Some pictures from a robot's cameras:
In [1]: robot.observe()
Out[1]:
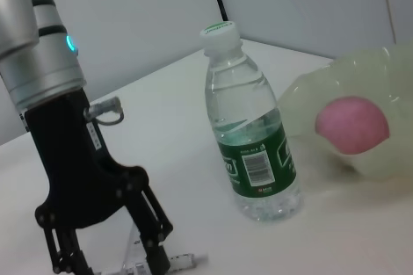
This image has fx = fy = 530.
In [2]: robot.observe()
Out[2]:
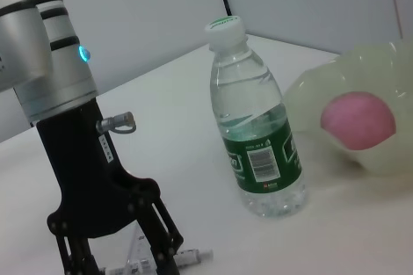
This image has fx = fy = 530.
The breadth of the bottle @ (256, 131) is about 2.3 inches.
